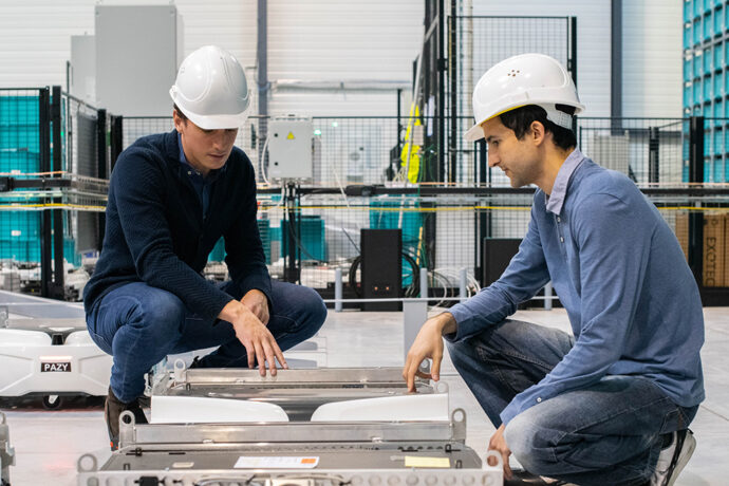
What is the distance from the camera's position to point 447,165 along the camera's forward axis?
8.62 metres

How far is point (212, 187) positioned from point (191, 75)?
13.7 inches

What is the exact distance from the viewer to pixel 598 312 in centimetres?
161

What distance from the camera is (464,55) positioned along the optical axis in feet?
29.7

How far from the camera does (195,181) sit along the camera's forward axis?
7.29ft

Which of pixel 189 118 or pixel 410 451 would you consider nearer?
pixel 410 451

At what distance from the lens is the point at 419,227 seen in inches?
315

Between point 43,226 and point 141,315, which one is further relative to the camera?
point 43,226

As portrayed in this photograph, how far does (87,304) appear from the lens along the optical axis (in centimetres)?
220

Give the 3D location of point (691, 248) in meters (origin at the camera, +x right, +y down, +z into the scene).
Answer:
(3.27, 0.06, 7.63)

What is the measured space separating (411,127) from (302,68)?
452 cm

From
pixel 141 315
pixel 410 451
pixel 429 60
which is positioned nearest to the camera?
pixel 410 451

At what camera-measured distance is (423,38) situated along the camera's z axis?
11.1 meters

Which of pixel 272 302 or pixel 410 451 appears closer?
pixel 410 451

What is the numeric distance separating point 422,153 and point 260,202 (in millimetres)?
1708

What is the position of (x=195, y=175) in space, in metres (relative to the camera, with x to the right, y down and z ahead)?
(-0.49, -0.19, 2.21)

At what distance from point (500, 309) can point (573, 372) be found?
464 millimetres

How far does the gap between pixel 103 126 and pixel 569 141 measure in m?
5.03

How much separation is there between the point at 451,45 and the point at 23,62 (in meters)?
7.01

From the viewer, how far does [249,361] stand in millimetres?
1917

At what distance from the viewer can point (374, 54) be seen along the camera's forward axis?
1184cm

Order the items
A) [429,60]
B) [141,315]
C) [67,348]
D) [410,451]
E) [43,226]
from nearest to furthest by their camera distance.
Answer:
[410,451] < [141,315] < [67,348] < [43,226] < [429,60]

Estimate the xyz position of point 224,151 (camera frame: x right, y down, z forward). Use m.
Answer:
(-0.39, -0.26, 2.13)
